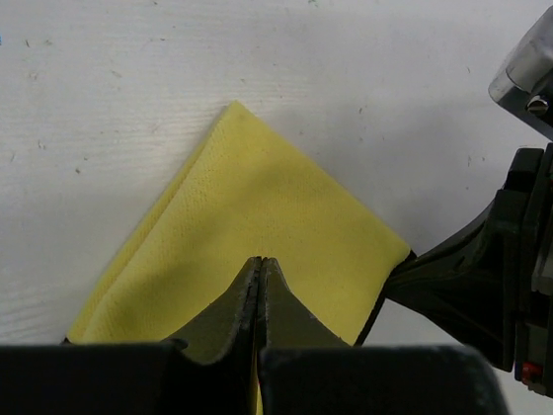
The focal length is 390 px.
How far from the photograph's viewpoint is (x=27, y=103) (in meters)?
0.170

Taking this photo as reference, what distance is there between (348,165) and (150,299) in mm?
136

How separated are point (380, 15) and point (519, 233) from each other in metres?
0.169

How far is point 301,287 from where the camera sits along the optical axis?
0.710 ft

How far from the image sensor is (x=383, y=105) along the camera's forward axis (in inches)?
9.65

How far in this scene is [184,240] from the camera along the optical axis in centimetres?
19.1

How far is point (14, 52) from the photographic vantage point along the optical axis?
16.7 centimetres

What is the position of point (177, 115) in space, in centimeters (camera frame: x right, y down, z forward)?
(-5.0, -4.7, 19.5)

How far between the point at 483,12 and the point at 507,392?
301 mm

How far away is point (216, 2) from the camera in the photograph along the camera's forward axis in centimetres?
19.9

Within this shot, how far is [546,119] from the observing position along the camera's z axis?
11.5 centimetres

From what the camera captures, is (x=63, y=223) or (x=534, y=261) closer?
(x=534, y=261)

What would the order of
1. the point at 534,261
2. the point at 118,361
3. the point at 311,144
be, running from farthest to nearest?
1. the point at 311,144
2. the point at 534,261
3. the point at 118,361

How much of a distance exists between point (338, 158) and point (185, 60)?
0.339 feet

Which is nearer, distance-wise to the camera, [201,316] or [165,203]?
[201,316]

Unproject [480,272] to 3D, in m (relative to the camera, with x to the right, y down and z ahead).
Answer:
(0.089, 0.028, 0.166)

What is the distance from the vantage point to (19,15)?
0.166m

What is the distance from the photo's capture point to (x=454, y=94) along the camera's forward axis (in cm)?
26.9

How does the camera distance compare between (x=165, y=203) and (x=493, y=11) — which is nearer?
(x=165, y=203)

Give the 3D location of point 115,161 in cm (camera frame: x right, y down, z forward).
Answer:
(-7.8, -2.2, 18.6)

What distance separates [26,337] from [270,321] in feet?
0.484

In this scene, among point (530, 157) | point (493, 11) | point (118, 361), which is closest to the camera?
point (118, 361)

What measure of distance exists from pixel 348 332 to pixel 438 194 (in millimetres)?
118
